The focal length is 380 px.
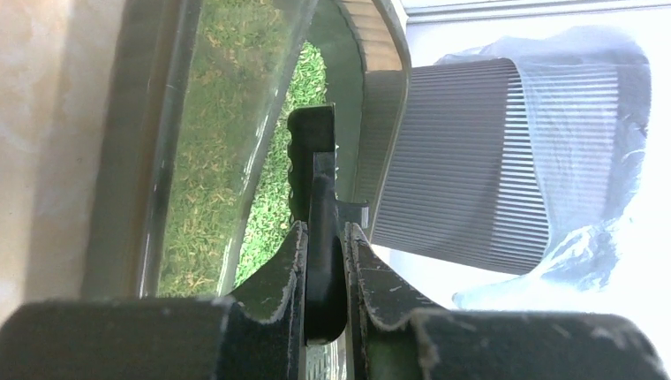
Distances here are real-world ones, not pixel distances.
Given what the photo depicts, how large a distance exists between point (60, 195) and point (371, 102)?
0.893 feet

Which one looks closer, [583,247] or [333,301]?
[333,301]

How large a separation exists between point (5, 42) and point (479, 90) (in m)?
0.347

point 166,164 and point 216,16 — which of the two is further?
point 216,16

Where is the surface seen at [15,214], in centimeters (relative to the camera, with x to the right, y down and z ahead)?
(-13.8, 1.0, 15.9)

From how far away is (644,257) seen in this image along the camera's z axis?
30.4 cm

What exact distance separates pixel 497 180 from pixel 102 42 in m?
0.318

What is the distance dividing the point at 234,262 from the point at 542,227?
27.4 cm

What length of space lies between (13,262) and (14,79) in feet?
0.256

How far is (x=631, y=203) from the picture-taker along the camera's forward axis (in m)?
0.298

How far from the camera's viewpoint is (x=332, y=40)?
352 millimetres

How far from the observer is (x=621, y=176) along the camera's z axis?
0.300 metres

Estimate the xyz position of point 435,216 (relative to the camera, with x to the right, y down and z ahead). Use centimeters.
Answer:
(10.1, 2.7, 38.8)

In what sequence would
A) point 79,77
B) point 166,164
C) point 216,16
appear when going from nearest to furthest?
point 166,164 → point 79,77 → point 216,16

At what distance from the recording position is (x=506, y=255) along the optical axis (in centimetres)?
35.6

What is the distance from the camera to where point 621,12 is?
28.87 inches

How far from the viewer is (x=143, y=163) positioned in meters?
0.150

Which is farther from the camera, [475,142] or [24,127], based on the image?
[475,142]

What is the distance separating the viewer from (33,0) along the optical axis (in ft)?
0.518

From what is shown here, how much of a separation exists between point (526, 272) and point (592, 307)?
2.35 inches

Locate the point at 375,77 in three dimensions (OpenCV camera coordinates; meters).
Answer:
(0.039, -0.109, 0.368)

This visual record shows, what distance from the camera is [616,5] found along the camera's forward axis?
727mm

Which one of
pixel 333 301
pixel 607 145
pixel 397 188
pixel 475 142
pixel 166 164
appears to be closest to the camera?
pixel 333 301
